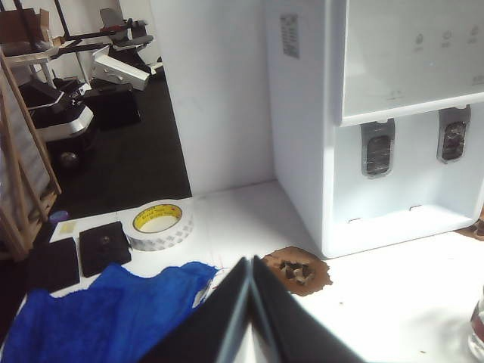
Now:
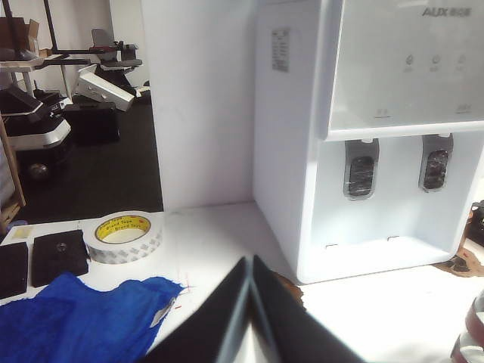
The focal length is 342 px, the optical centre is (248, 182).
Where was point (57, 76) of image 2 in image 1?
[72, 62]
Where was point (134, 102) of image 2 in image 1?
[150, 80]
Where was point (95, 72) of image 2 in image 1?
[109, 54]
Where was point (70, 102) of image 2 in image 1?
[89, 87]
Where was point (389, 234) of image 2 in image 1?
[411, 204]
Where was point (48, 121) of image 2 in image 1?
[71, 109]
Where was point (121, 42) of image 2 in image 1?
[130, 20]
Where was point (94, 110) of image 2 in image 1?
[112, 93]
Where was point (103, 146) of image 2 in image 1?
[126, 128]
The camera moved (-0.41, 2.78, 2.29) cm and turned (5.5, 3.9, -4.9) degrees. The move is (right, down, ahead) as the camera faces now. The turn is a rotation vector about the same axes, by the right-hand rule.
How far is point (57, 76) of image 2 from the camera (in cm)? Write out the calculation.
Same point in image 1: (72, 62)
Lens distortion: small
With the camera's turn undone = (72, 62) rotated by (-5.5, -3.9, 4.9) degrees = (57, 79)
Disparity in y = 79 - 76 = 3 px, too small to triangulate
Depth by eye ≈ 356.6 cm
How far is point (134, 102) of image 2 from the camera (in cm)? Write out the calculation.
Same point in image 1: (150, 80)
Lens distortion: small
With the camera's turn undone = (150, 80) rotated by (-5.5, -3.9, 4.9) degrees = (135, 104)
Disparity in y = 104 - 102 = 2 px, too small to triangulate
Depth by eye ≈ 425.0 cm
